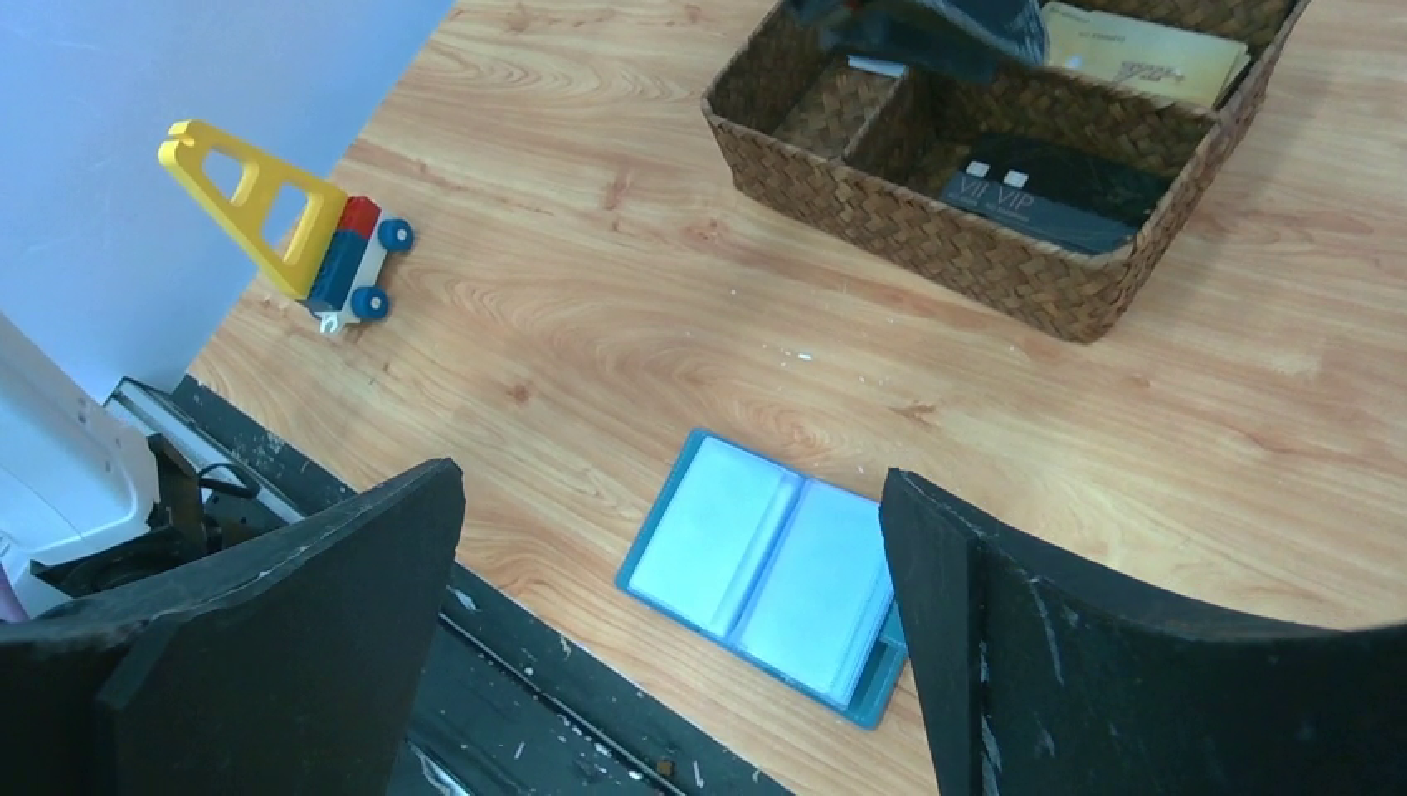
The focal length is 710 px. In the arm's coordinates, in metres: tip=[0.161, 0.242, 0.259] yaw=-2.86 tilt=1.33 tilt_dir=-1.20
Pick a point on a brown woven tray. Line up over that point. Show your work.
Brown woven tray: at (842, 186)
Going straight down, the gripper lands at: (846, 619)
Gap right in the picture ≈ 0.024 m
Gap up in the picture ≈ 0.222 m
Picture right, in the arm's axes = (cos(yaw), sin(yaw)) = (cos(-2.86), sin(-2.86)) = (-0.961, -0.278)
Picture up, in the arm's axes = (-sin(yaw), cos(yaw)) = (0.278, -0.961)
Move = gap right × picture right + gap up × picture up = 0.024 × (-0.961, -0.278) + 0.222 × (0.278, -0.961) = (0.039, -0.220) m
Goal = tip + move = (0.161, 0.242) + (0.039, -0.220) = (0.200, 0.022) m
Length of the move = √(0.039² + (-0.220)²) = 0.223 m
Lined up before the move (within 0.02 m)? 0.223 ≥ 0.02, so no
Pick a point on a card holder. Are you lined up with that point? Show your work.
Card holder: at (754, 563)
Going straight down, the gripper lands at: (846, 619)
Gap right in the picture ≈ -0.048 m
Gap up in the picture ≈ 0.032 m
Picture right, in the arm's axes = (cos(yaw), sin(yaw)) = (cos(-2.86), sin(-2.86)) = (-0.961, -0.278)
Picture up, in the arm's axes = (-sin(yaw), cos(yaw)) = (0.278, -0.961)
Move = gap right × picture right + gap up × picture up = -0.048 × (-0.961, -0.278) + 0.032 × (0.278, -0.961) = (0.055, -0.017) m
Goal = tip + move = (0.161, 0.242) + (0.055, -0.017) = (0.216, 0.225) m
Length of the move = √(0.055² + (-0.017)²) = 0.058 m
Lined up (within 0.02 m)? 0.058 ≥ 0.02, so no
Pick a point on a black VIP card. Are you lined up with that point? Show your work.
Black VIP card: at (1052, 191)
Going straight down, the gripper lands at: (846, 619)
Gap right in the picture ≈ 0.133 m
Gap up in the picture ≈ 0.219 m
Picture right, in the arm's axes = (cos(yaw), sin(yaw)) = (cos(-2.86), sin(-2.86)) = (-0.961, -0.278)
Picture up, in the arm's axes = (-sin(yaw), cos(yaw)) = (0.278, -0.961)
Move = gap right × picture right + gap up × picture up = 0.133 × (-0.961, -0.278) + 0.219 × (0.278, -0.961) = (-0.067, -0.247) m
Goal = tip + move = (0.161, 0.242) + (-0.067, -0.247) = (0.094, -0.005) m
Length of the move = √((-0.067)² + (-0.247)²) = 0.256 m
Lined up (within 0.02 m)? 0.256 ≥ 0.02, so no
